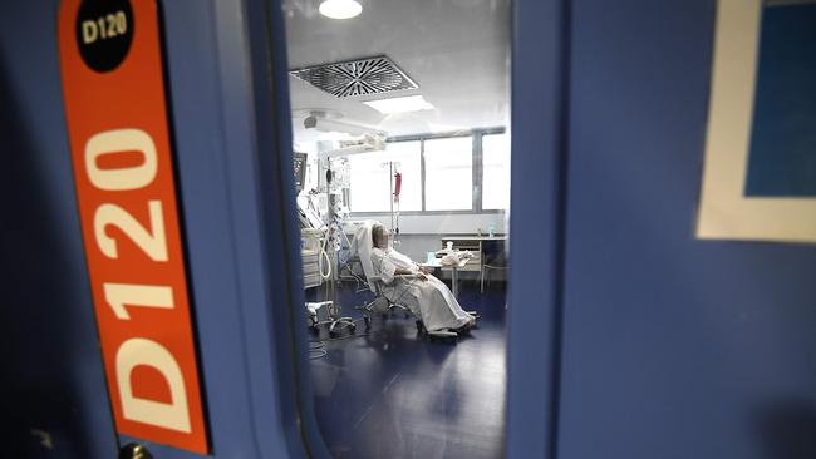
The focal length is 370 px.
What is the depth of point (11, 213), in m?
1.215
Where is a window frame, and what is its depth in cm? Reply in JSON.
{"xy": [473, 169], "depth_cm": 449.7}
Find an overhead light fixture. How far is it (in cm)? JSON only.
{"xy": [338, 127], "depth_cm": 367.7}
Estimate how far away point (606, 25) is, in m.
0.884
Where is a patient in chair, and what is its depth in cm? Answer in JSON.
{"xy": [417, 287], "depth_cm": 316.3}
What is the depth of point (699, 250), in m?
0.880
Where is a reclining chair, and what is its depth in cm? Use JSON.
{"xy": [378, 282], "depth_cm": 333.2}
